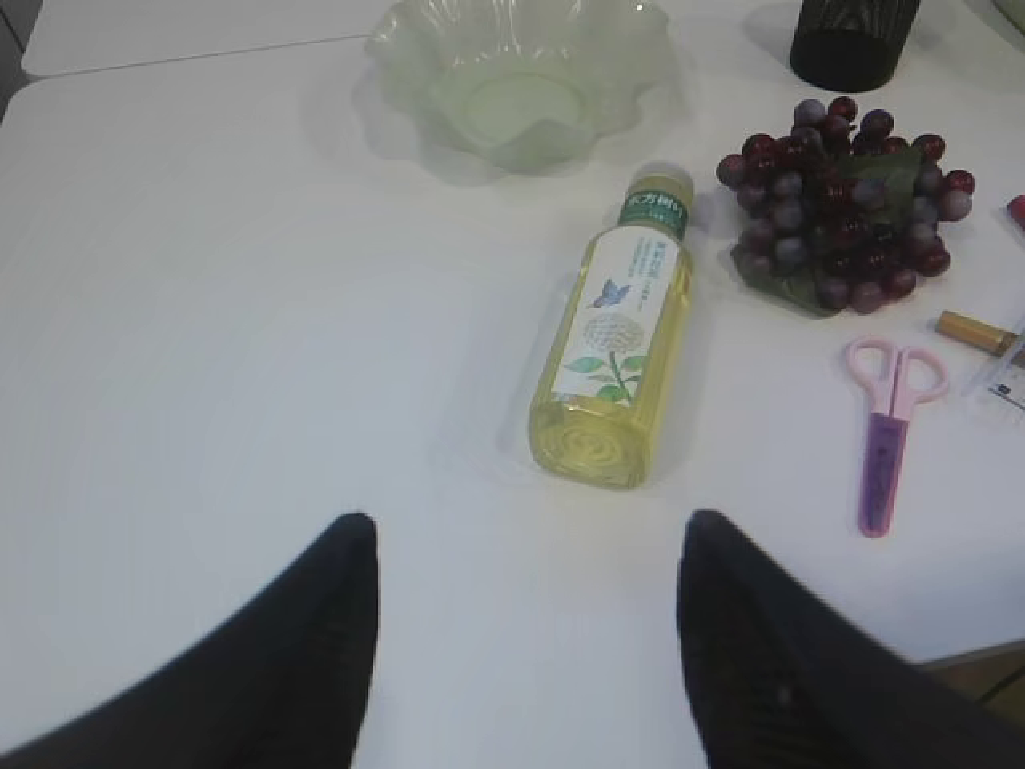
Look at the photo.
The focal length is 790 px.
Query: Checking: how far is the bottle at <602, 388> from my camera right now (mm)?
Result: 358
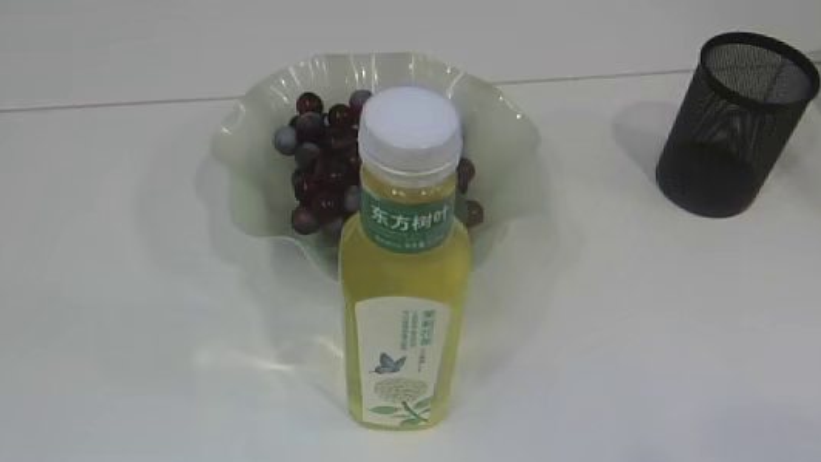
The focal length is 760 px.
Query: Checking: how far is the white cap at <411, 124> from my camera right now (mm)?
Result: 293
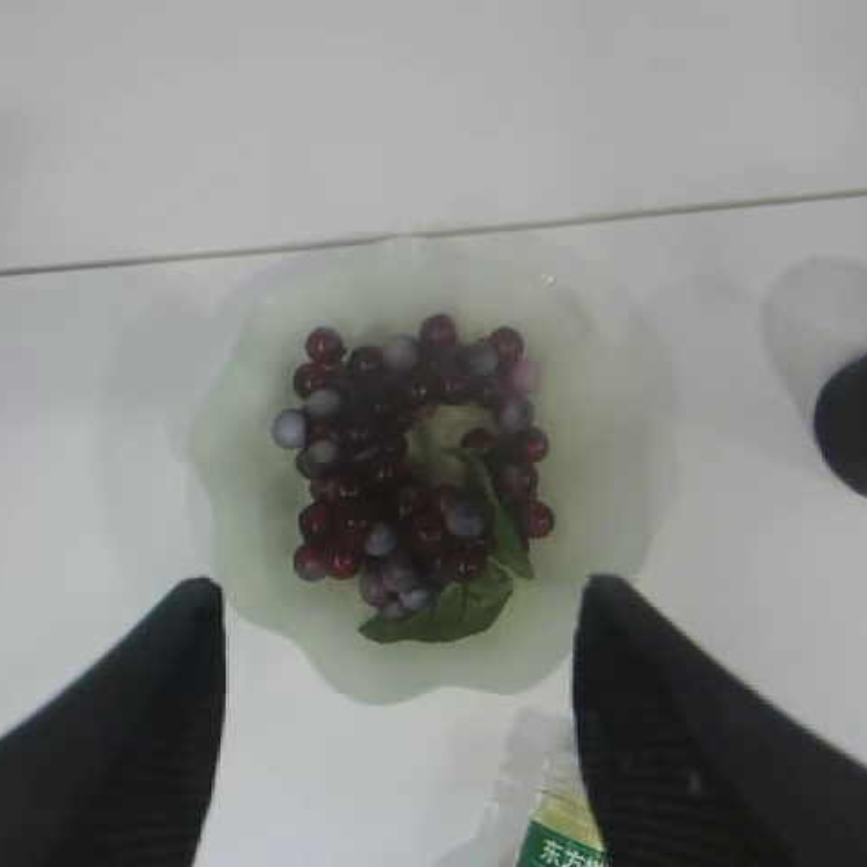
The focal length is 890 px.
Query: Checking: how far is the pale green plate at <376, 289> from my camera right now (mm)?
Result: 451
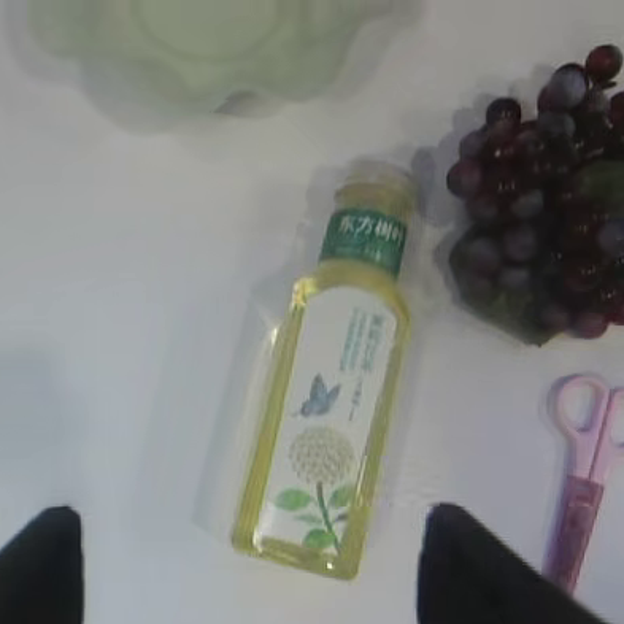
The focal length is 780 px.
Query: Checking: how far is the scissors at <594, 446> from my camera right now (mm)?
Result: 412
